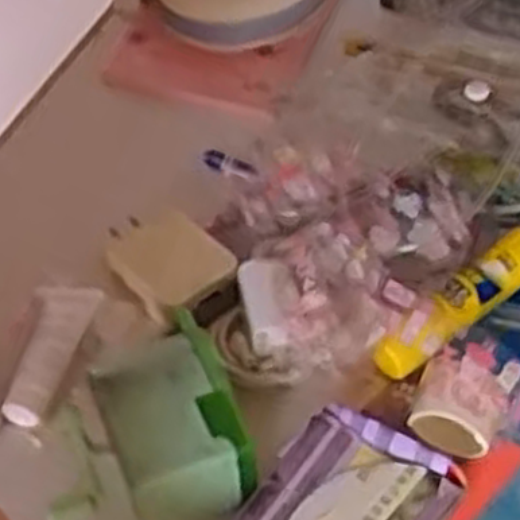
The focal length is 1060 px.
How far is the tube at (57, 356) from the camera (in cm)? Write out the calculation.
Endpoints: (76, 286), (8, 424)
True span ≈ 7.1 cm
Span in pixels = √((76 − 8)² + (424 − 286)²) = 154 px
Depth = focal length × true span / span in pixels = 1060 × 7.1 / 154 = 48.9 cm
